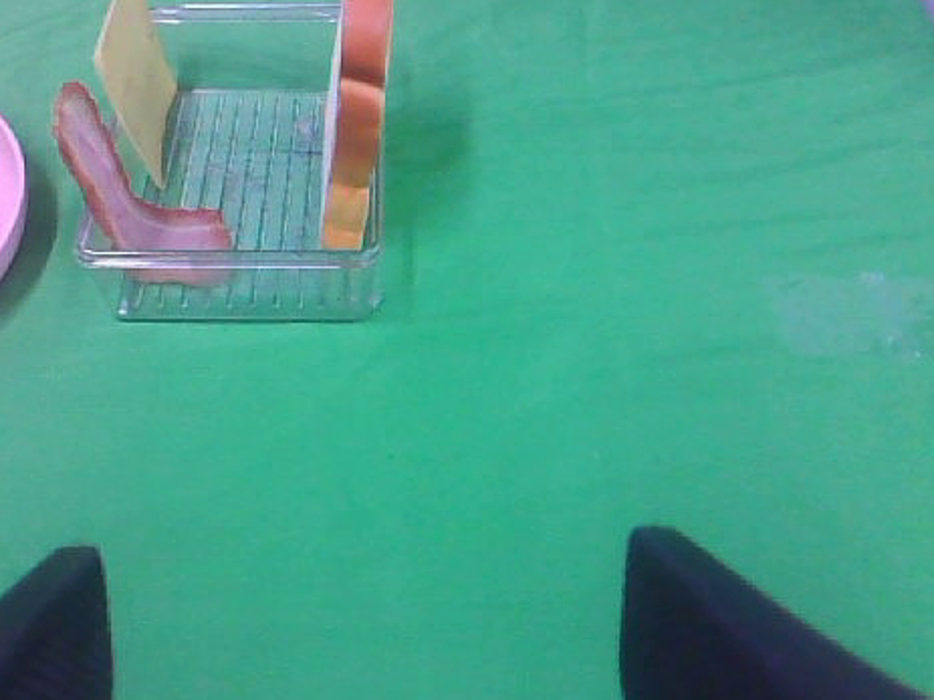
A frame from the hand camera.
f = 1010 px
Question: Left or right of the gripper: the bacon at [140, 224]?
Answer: Left.

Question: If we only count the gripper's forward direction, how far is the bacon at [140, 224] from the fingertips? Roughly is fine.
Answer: 14 in.

